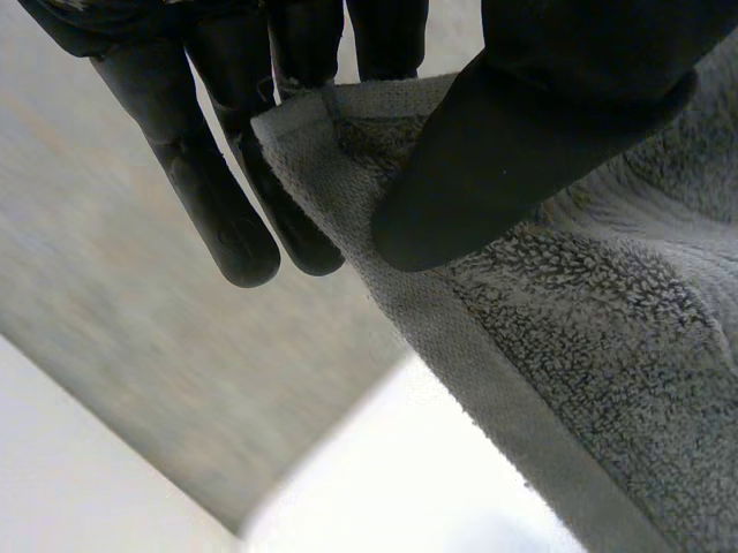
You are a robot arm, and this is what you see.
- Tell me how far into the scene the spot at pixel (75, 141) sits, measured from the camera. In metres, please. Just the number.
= 0.602
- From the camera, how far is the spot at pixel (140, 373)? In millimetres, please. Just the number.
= 641
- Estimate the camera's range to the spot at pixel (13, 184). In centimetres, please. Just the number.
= 58.5
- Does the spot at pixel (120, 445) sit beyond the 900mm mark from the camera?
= no
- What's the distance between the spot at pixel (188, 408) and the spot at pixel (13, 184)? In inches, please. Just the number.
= 14.9
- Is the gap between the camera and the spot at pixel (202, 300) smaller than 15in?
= no
